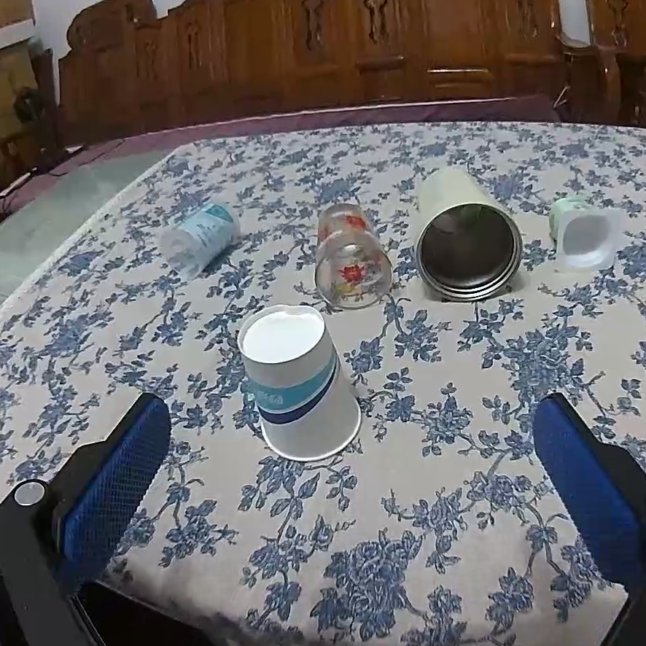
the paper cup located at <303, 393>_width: 2 inches.
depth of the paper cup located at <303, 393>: 10 inches.
